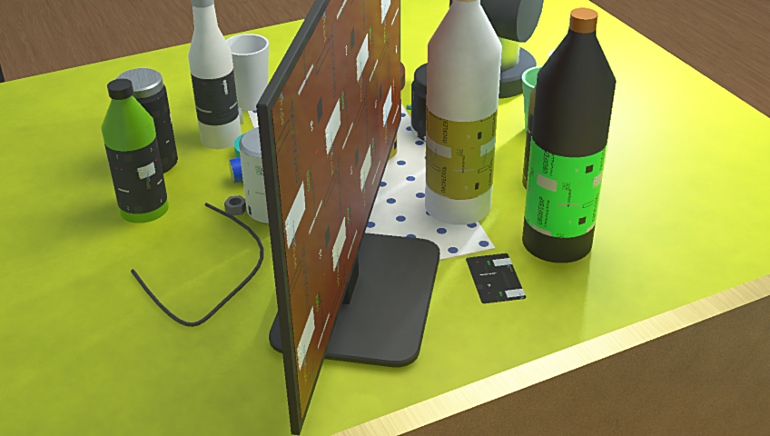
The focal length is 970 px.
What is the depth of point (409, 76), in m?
1.57
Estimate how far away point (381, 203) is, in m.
1.29
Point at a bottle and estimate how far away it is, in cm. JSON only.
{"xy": [133, 156], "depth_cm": 120.6}
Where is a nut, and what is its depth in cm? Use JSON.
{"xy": [235, 205], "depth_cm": 127.2}
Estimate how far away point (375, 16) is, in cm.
104.7
